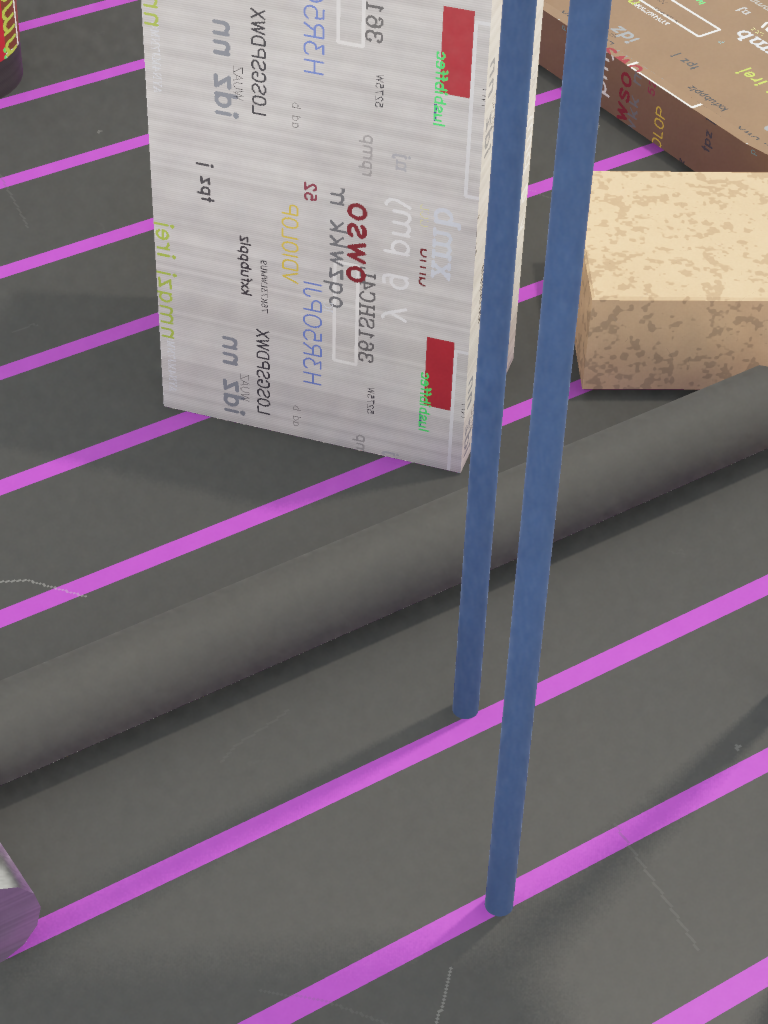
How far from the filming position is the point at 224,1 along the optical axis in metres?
0.55

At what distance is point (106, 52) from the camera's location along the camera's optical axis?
0.81 metres

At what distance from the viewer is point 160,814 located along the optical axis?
521 mm

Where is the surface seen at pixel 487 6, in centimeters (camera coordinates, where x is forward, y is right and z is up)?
(52.2, 2.6, 12.9)

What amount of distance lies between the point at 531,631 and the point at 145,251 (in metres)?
0.32

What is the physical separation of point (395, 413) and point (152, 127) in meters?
0.11

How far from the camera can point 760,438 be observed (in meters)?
0.62

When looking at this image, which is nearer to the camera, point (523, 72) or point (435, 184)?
point (523, 72)

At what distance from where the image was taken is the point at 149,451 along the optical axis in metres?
0.63

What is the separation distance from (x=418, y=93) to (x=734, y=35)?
32.3 cm

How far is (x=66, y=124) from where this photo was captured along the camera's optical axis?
773 mm

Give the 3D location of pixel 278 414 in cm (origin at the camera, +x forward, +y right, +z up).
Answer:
(63.2, -3.3, 3.0)

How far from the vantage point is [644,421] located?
606mm

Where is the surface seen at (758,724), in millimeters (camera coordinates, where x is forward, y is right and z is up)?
(550, 100, -57)

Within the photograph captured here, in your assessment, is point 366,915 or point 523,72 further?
point 366,915

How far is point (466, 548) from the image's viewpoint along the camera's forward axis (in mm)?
510

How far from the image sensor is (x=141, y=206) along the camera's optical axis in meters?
0.73

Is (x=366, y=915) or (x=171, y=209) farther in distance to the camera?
(x=171, y=209)

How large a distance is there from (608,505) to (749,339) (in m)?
0.09

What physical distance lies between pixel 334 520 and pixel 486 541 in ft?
0.35

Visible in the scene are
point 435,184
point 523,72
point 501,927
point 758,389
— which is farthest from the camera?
point 758,389

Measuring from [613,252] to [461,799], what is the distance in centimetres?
20.5

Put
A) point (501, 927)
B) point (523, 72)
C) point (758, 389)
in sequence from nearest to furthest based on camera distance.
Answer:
point (523, 72)
point (501, 927)
point (758, 389)
